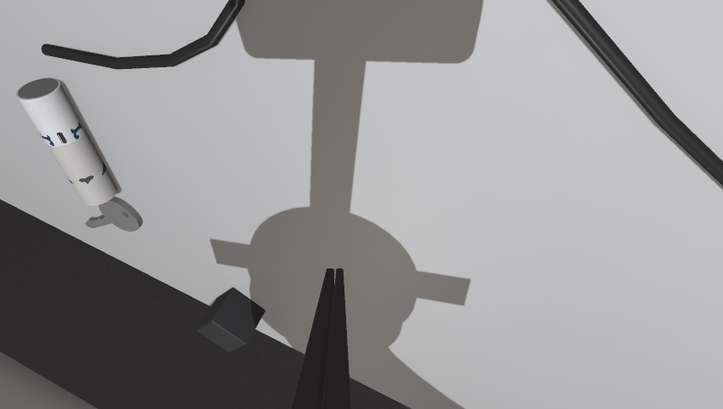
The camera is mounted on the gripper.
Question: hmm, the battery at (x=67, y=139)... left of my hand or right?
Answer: Left.

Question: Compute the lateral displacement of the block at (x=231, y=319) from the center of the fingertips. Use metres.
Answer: Left: 0.070 m.

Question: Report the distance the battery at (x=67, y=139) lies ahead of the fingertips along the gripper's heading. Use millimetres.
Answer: About 72 mm.

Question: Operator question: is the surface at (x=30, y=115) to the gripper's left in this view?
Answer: Yes.

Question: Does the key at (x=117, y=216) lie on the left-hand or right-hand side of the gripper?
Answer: Left.

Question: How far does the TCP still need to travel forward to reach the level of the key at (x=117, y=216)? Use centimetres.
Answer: About 10.5 cm.

